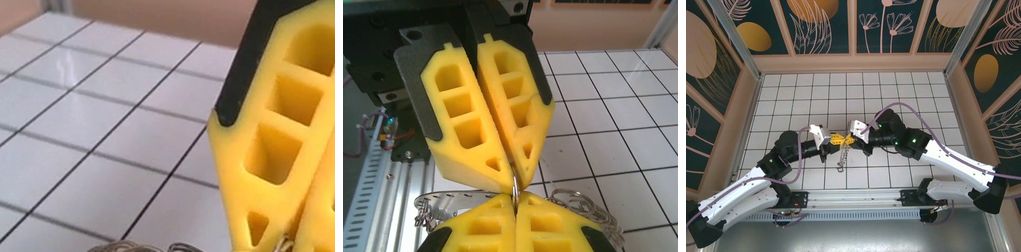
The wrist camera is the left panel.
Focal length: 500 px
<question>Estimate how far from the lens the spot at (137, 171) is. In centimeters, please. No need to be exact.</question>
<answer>Approximately 55cm.</answer>
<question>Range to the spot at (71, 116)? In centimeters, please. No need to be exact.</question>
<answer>About 64cm.</answer>
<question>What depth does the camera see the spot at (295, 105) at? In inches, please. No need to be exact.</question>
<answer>About 4in.</answer>
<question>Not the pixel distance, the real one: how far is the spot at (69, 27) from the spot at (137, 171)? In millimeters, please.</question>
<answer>About 394mm, straight-line.</answer>
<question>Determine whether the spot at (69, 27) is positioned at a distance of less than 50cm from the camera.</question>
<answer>no</answer>
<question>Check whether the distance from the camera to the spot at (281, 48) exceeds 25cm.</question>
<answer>no</answer>
